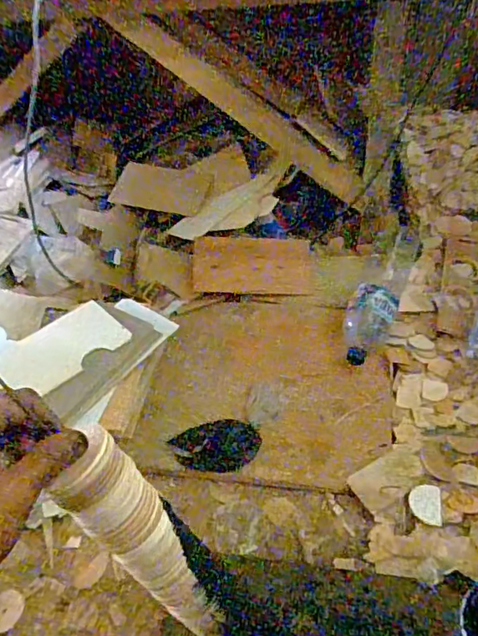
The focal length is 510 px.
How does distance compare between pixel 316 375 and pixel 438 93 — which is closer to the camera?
pixel 316 375

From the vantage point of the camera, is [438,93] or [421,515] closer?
[421,515]

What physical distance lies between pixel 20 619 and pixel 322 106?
40.32 inches

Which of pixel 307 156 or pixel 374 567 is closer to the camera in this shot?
pixel 374 567

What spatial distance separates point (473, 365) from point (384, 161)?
16.98 inches

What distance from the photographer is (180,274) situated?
1092mm

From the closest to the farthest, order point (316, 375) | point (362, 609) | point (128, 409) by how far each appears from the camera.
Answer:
point (362, 609)
point (128, 409)
point (316, 375)

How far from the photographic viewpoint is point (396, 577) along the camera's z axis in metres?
0.65

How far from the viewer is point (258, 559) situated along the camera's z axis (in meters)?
0.69

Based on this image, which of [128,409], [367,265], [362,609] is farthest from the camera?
[367,265]

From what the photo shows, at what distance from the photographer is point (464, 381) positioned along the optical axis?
2.786ft

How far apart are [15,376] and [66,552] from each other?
276 millimetres

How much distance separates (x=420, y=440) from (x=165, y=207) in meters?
0.73

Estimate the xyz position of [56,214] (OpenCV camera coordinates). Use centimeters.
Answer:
(-49.9, -28.2, 138.0)

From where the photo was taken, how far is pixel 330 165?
105.4 cm

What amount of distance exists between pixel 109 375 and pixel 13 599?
0.33 metres

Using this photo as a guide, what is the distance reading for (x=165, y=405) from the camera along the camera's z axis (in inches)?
34.12

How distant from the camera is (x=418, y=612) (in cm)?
61.4

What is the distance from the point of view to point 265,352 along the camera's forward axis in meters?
0.96

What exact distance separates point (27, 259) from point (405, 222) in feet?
2.69

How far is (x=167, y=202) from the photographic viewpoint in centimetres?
115.0

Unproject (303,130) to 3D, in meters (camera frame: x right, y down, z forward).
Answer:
(0.137, -0.396, 1.066)

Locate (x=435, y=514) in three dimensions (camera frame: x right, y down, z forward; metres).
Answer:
(0.269, 0.269, 0.692)
